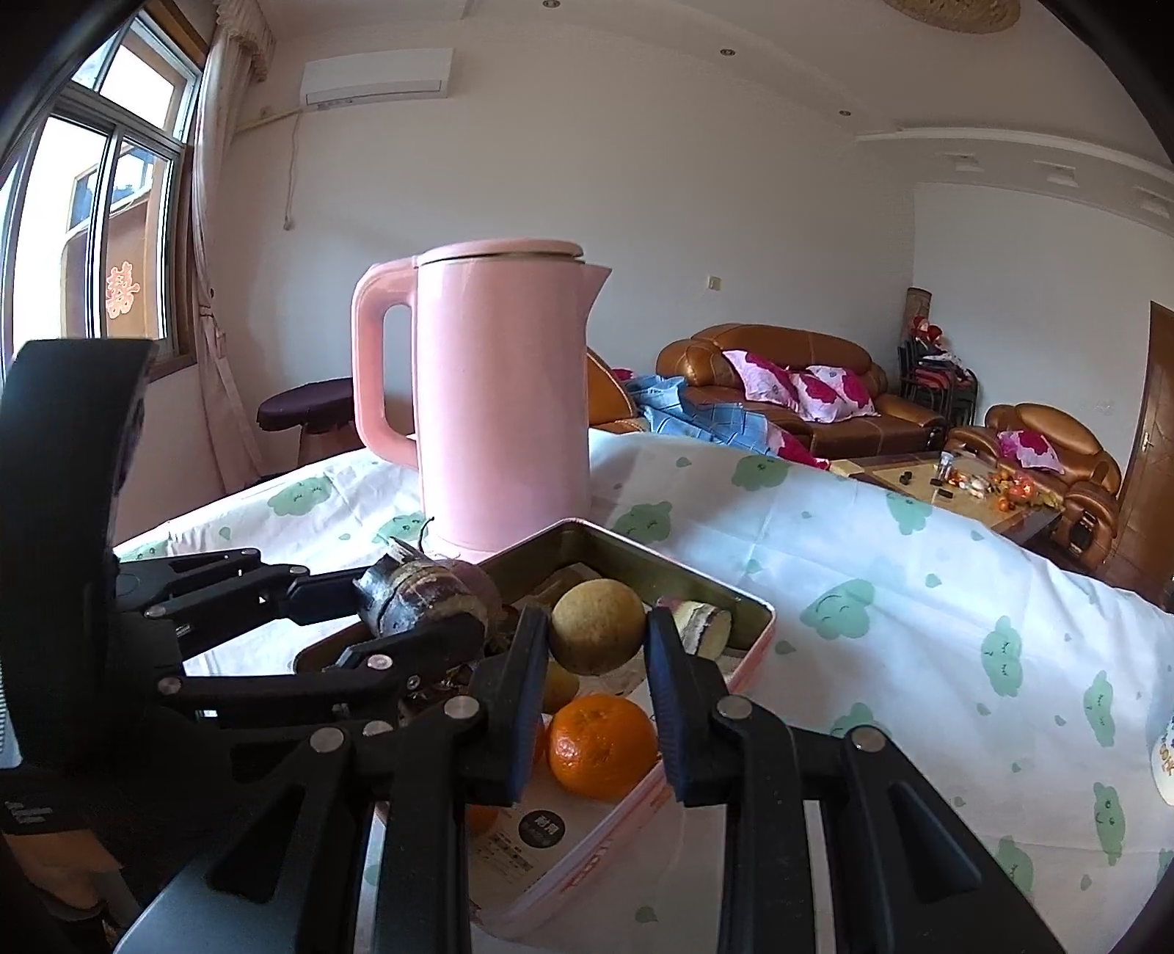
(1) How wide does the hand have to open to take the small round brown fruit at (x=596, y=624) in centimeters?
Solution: about 2.4 centimeters
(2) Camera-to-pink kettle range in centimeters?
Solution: about 25.9 centimeters
